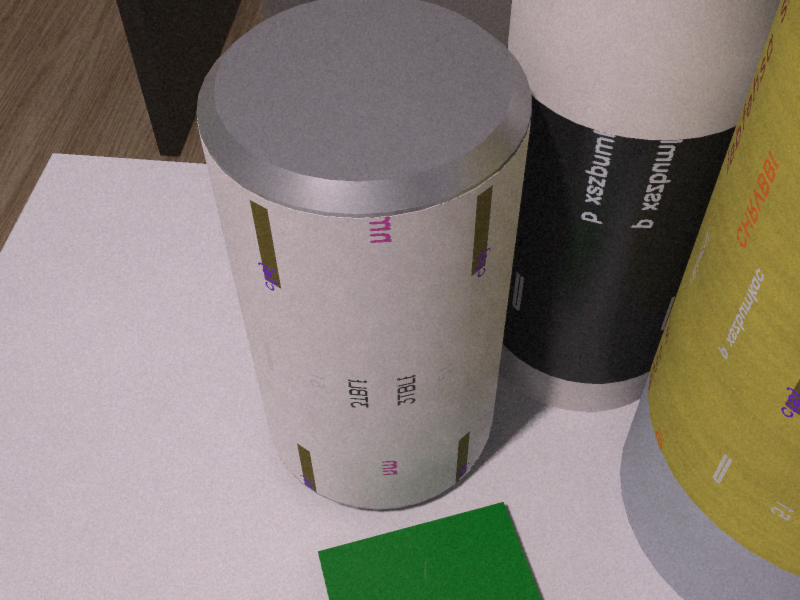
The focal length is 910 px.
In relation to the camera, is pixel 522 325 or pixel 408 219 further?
pixel 522 325

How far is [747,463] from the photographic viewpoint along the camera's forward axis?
7.26 inches

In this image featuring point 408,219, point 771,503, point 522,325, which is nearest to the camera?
point 408,219

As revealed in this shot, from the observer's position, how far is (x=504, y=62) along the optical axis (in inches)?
7.06

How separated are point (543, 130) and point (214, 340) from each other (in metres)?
0.136

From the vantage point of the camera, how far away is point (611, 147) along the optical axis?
193mm

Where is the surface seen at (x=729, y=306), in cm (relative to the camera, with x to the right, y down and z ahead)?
(6.2, 0.1, 17.1)

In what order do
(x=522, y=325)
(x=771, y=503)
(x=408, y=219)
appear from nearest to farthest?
(x=408, y=219) → (x=771, y=503) → (x=522, y=325)

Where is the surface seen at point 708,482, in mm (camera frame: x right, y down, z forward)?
(68, 40, 199)

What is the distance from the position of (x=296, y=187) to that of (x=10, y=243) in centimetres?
19.6

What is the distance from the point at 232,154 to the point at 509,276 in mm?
73

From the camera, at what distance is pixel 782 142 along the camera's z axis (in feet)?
0.475

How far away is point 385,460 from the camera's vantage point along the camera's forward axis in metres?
0.227

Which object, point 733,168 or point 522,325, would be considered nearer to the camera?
point 733,168

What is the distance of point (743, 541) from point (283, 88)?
0.454 feet

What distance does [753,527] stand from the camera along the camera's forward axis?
0.195 meters

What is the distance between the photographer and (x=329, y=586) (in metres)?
0.234

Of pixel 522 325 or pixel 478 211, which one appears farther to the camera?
pixel 522 325

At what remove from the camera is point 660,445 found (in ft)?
0.710

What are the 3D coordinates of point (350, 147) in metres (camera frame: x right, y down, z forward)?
(-0.009, -0.028, 0.164)

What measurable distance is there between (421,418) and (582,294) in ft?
0.174

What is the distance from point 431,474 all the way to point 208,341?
9.2cm

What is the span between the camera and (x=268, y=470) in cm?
26.0
